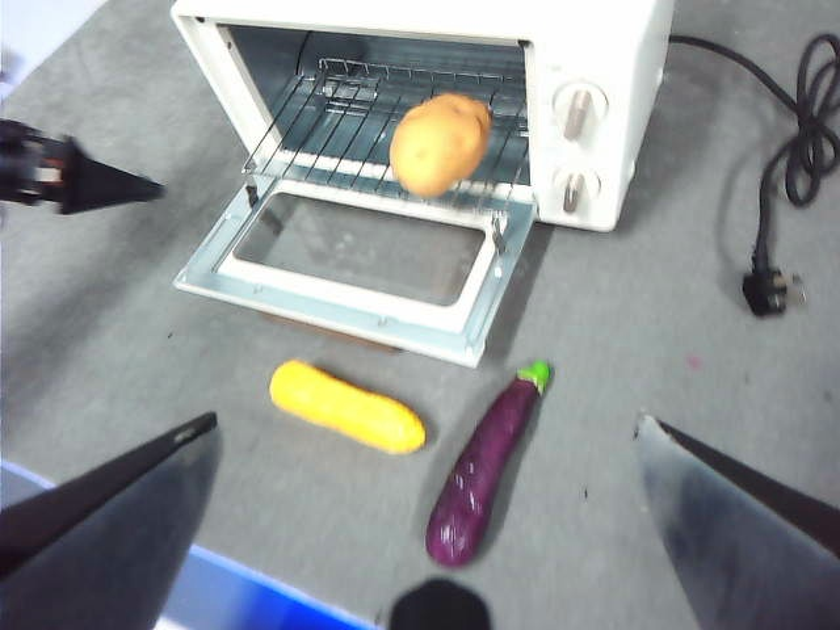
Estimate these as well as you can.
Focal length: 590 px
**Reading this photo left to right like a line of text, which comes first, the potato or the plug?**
The potato

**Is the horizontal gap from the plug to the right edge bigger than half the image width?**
No

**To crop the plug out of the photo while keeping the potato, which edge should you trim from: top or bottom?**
Bottom

